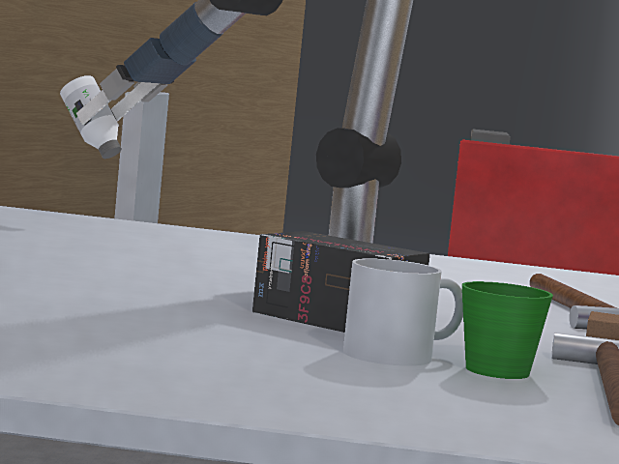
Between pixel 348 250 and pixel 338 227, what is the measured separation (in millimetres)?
252

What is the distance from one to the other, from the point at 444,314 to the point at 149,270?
1.240 feet

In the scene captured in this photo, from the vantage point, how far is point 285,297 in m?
1.532

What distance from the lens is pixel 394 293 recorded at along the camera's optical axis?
1343 millimetres

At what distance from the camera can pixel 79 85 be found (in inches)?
79.74

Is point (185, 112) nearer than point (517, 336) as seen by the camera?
No

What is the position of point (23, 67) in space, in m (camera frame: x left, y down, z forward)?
(1.050, -0.606, 5.245)

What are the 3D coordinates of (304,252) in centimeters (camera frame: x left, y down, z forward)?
(0.6, 2.2, 151.7)

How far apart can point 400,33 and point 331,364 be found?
53.0 cm

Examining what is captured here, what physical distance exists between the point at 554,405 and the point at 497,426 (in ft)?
0.385

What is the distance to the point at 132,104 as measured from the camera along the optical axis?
2039 mm

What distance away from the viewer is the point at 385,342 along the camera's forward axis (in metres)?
1.349

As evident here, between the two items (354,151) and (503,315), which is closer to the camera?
(503,315)

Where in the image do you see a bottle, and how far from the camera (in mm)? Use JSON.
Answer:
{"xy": [99, 124], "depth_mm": 2009}

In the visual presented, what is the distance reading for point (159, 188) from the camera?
4985mm

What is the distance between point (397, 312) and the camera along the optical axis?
1.345 m

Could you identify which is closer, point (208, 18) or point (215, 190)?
point (208, 18)

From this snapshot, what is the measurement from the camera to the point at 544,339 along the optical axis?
1571 mm
